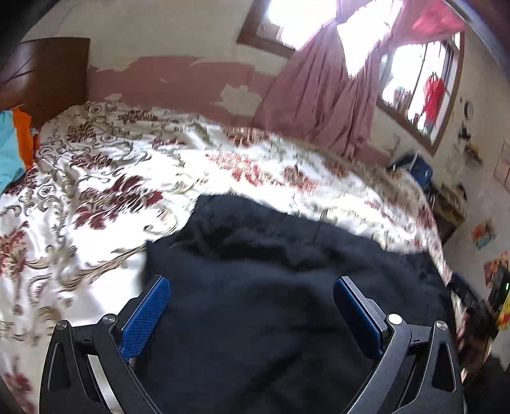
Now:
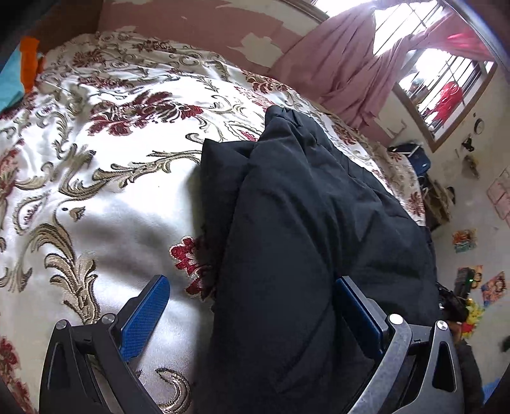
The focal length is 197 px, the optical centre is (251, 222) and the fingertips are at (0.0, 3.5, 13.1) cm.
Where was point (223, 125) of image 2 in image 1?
[181, 207]
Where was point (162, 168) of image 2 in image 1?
[121, 264]
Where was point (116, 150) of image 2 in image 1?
[92, 246]
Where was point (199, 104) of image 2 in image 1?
[163, 187]
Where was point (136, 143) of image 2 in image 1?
[106, 240]
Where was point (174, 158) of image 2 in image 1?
[131, 253]
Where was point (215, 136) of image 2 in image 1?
[170, 222]
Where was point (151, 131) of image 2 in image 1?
[119, 225]
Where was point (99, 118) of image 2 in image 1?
[83, 210]
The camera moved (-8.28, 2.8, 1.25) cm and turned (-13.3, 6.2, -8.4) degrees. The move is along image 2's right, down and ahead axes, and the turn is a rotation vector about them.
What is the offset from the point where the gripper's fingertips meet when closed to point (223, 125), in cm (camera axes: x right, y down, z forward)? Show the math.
Match in image 1: (181, 207)
Lens distortion: small
Without the rotation = (181, 207) rotated by (13.3, -6.2, 8.4) degrees = (158, 144)
Parallax in x = 158 - 223 = -65 px
Pixels from centre = 158 - 251 = -93 px
Depth = (focal length * move right - pixels from centre * move ahead) / parallax = (197 * (-8.28) - (-93) * 1.25) / (-65) = (-1631.16 - (-116.25)) / (-65) = -1514.91 / (-65) = 23.3 cm
Right of the camera ≈ -3.7 cm
Down from the camera ≈ -12.7 cm
Offset = (right, down, depth) - fingertips = (-3.7, -12.7, 23.3) - (0.0, 3.5, 13.1) = (-3.7, -16.2, 10.2) cm
Between the fingers? no
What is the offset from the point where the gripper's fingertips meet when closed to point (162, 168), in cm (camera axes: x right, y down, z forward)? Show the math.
Match in image 1: (121, 264)
Lens distortion: too large to triangulate
Depth by eye ≈ 14.1 cm
Right of the camera ≈ -7.1 cm
Down from the camera ≈ -4.3 cm
Offset = (right, down, depth) - fingertips = (-7.1, -4.3, 14.1) - (0.0, 3.5, 13.1) = (-7.1, -7.8, 1.0) cm
Between the fingers? no
